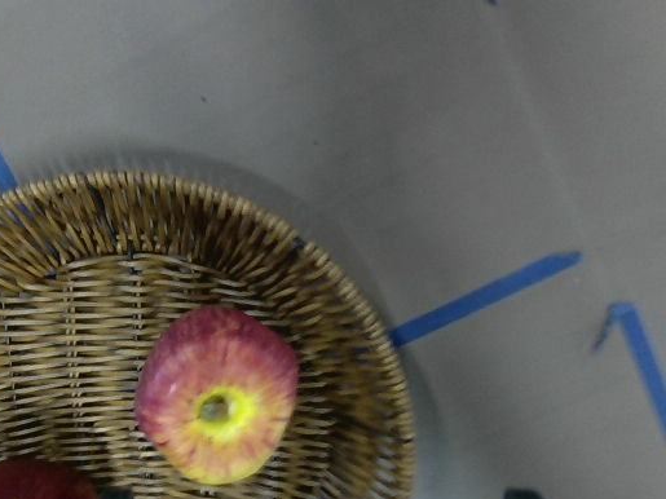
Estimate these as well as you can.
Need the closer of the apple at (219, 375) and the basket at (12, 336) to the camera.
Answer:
apple
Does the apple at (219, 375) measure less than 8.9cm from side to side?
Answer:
yes
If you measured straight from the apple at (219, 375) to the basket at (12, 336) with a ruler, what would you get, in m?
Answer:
0.116
